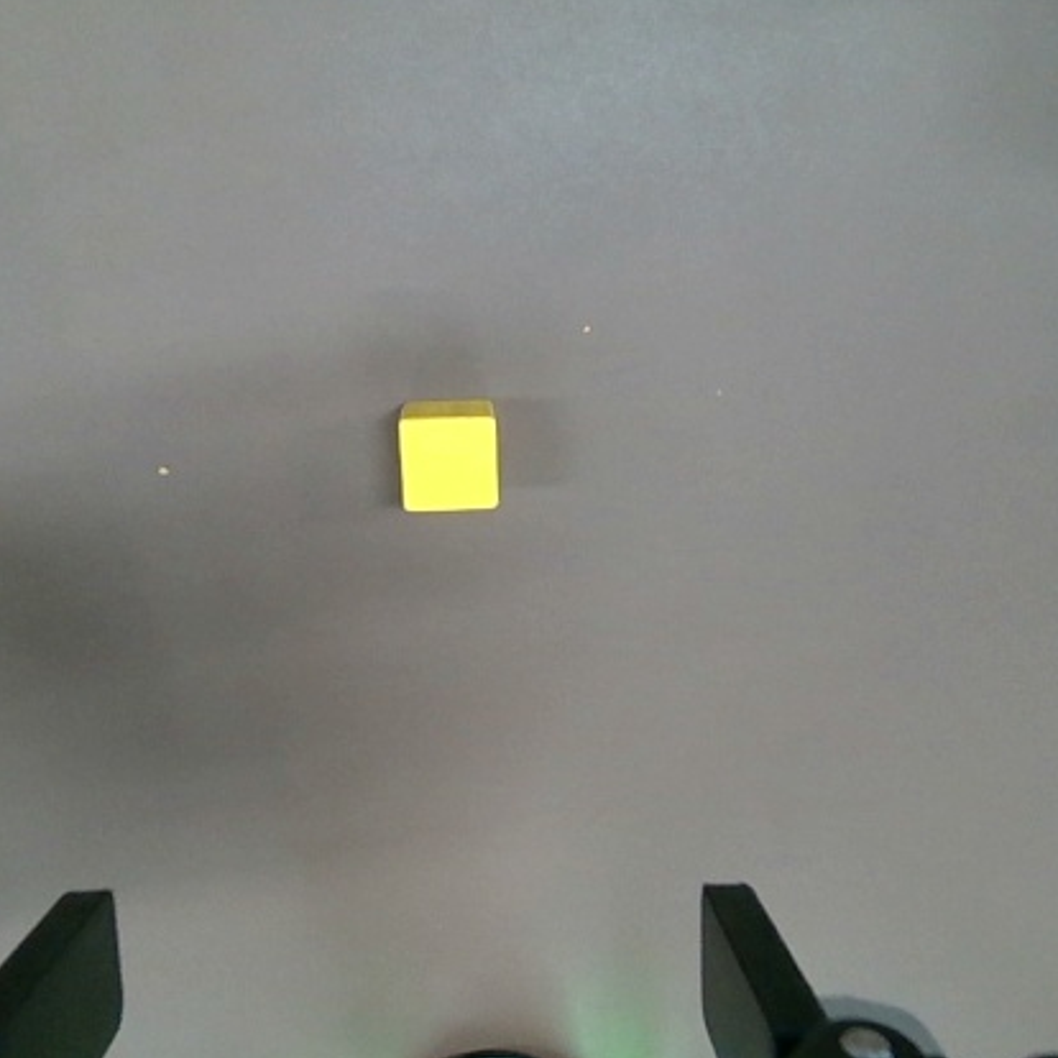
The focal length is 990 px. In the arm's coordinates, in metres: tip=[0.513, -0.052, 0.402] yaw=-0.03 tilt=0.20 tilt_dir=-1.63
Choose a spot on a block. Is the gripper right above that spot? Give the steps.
Block: pixel (448, 458)
Spot straight below the gripper: (451, 446)
Offset right in the image ~ -0.001 m
Offset up in the image ~ -0.006 m
Image right, in the arm's axes = (cos(yaw), sin(yaw)) = (cos(-0.03), sin(-0.03)) = (1.000, -0.030)
Image up, in the arm's axes = (-sin(yaw), cos(yaw)) = (0.030, 1.000)
Move = offset right * image right + offset up * image up = -0.001 * (1.000, -0.030) + (-0.006) * (0.030, 1.000) = (-0.001, -0.006) m
New position = tip + move = (0.513, -0.052) + (-0.001, -0.006) = (0.512, -0.058) m
Length of the move = sqrt((-0.001)**2 + (-0.006)**2) = 0.006 m
Lined up (within 0.02 m)? 0.006 < 0.02, so yes
